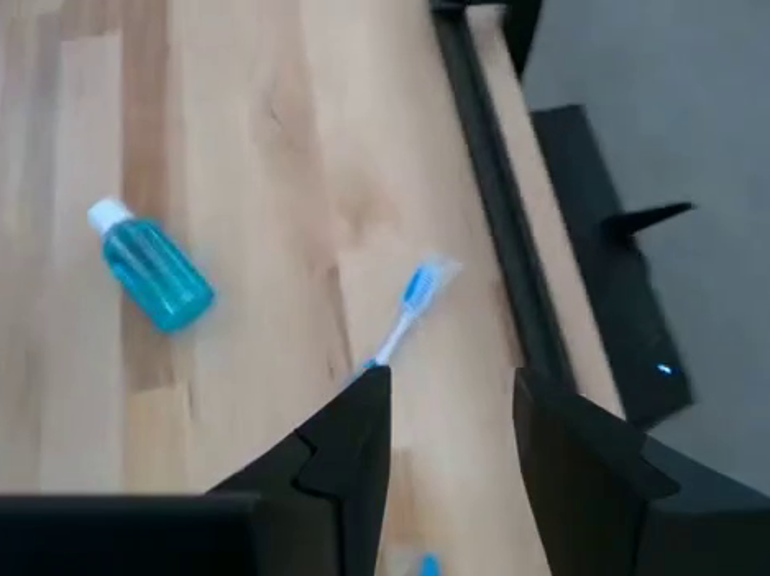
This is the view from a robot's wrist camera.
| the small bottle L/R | Left |
